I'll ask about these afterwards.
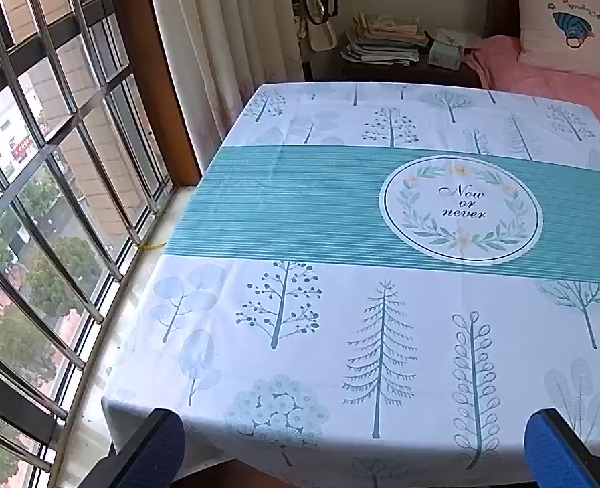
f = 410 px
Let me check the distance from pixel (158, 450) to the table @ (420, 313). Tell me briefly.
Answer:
About 32.1cm apart.
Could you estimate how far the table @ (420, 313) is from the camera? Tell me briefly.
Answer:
Roughly 37.6cm.
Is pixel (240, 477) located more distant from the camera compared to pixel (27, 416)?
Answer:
Yes
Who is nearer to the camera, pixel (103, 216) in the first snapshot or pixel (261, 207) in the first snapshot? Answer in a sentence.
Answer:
It's pixel (261, 207) in the first snapshot.
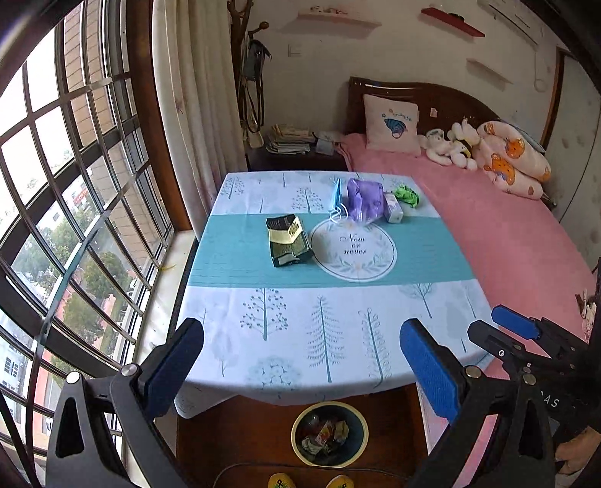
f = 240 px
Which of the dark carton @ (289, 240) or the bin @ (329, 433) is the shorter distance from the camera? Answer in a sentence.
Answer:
The dark carton is the nearer one.
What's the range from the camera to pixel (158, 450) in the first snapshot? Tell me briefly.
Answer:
About 9.3cm from the camera.
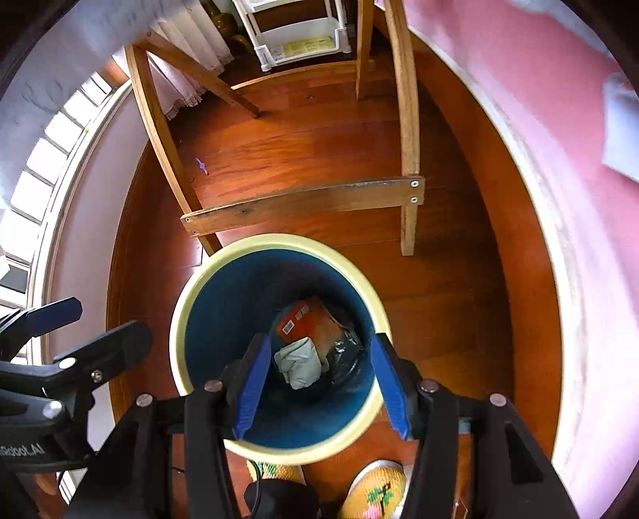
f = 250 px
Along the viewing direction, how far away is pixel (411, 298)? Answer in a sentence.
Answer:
Its depth is about 43.7cm.
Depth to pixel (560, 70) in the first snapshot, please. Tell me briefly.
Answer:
About 105.7cm from the camera.
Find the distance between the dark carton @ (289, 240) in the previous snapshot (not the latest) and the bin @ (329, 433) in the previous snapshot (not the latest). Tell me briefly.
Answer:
Roughly 73.9cm in a straight line.
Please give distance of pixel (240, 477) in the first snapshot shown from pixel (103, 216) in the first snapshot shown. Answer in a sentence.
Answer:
It's about 69.8cm.
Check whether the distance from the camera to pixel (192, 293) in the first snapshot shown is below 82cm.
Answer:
Yes
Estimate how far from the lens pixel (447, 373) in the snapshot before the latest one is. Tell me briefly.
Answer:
About 6.5cm from the camera.
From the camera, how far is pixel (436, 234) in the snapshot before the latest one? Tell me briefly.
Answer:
56.3cm.
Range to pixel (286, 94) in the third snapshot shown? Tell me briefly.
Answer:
About 64.0cm from the camera.
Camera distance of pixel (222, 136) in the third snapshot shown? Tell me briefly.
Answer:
63.9cm from the camera.
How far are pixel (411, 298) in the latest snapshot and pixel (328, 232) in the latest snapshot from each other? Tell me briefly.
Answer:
roughly 21.1cm
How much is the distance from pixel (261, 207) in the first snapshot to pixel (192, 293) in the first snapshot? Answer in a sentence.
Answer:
They're about 14.4cm apart.
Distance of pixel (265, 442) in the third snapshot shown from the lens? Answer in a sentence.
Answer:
I'd say 21.7cm.
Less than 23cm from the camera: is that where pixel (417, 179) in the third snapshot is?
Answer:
No
